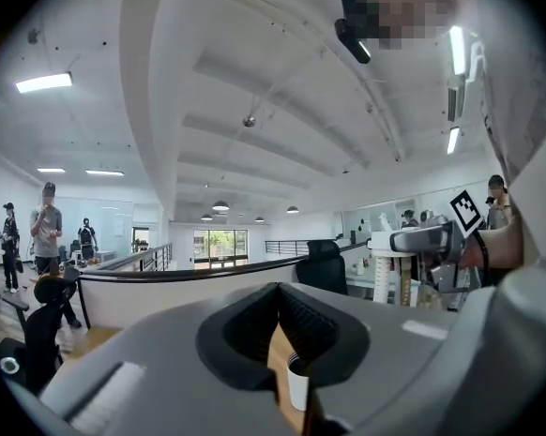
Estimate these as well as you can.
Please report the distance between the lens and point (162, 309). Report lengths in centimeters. I'd estimate 53.2 centimeters.
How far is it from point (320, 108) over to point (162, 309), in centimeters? 366.1 centimeters
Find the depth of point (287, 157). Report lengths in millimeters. I'd estimate 4233 millimeters.
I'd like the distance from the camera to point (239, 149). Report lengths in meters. The depth is 3.913 meters.
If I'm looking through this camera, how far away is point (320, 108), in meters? The depth is 2.407 meters.
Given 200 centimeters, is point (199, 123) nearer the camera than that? no
